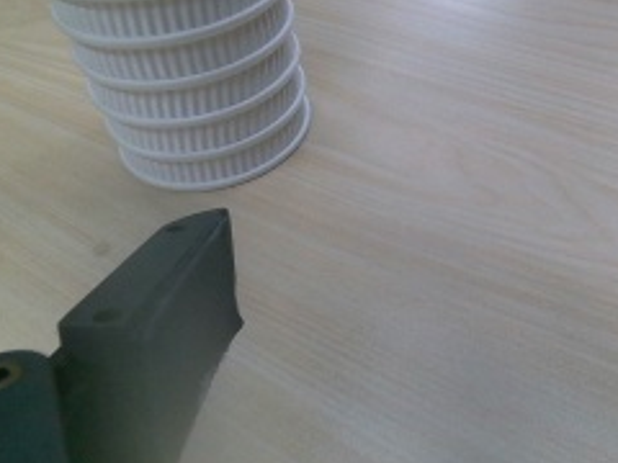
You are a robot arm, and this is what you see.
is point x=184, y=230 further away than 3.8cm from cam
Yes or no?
yes
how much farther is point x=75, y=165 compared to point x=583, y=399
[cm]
9.7
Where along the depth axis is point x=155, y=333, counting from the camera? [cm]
7.2
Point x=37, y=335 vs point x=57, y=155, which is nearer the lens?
point x=37, y=335
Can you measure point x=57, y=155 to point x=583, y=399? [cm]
21.4
